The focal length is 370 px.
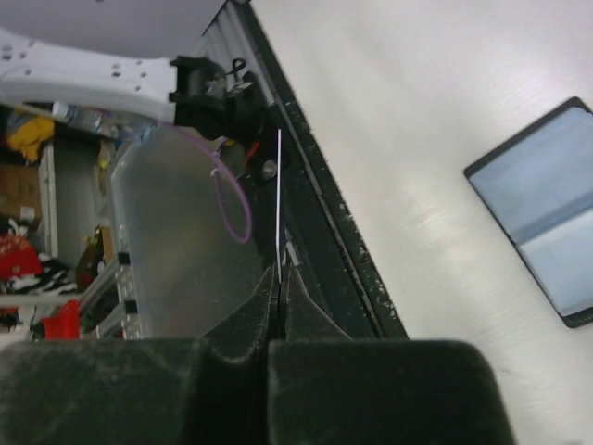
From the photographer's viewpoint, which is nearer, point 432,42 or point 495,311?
point 495,311

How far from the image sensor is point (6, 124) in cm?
220.9

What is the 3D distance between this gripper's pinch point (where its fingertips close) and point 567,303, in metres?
0.246

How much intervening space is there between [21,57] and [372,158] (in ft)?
1.314

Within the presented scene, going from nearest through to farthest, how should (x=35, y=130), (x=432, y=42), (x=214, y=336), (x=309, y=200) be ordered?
(x=214, y=336), (x=432, y=42), (x=309, y=200), (x=35, y=130)

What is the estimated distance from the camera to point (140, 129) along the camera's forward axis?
840mm

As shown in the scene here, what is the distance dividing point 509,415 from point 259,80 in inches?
21.10

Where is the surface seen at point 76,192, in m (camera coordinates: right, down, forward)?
(-1.550, -0.224, 2.510)

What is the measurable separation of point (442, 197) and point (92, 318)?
913 mm

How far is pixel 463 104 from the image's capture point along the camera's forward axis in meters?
0.356

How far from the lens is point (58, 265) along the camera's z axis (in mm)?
1879

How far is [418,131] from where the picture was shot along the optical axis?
1.264ft

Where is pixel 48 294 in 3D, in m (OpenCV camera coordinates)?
(-1.264, 0.352, 1.816)

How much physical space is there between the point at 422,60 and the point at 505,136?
5.10 inches

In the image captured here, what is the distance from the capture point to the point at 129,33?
665 mm

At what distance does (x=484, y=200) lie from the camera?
0.326 meters

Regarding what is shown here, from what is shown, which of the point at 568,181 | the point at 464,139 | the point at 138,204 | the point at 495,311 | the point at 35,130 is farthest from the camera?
the point at 35,130

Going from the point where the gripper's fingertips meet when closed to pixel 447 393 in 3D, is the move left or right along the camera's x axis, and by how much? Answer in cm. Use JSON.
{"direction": "right", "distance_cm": 1.9}

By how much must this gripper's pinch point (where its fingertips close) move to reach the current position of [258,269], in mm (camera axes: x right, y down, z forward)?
(-51, 45, 375)

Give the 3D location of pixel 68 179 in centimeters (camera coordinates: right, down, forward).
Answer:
(-159.9, -31.2, 249.3)

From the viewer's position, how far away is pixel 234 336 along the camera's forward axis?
0.255 ft

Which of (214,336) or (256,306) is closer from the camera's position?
(214,336)

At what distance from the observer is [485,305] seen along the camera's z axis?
1.054ft

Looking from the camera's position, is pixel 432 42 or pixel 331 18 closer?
pixel 432 42

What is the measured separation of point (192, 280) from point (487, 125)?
0.509 metres

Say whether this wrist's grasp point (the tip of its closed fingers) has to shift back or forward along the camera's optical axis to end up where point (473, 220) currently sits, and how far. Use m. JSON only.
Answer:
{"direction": "forward", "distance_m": 0.189}

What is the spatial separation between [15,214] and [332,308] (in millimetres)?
2161
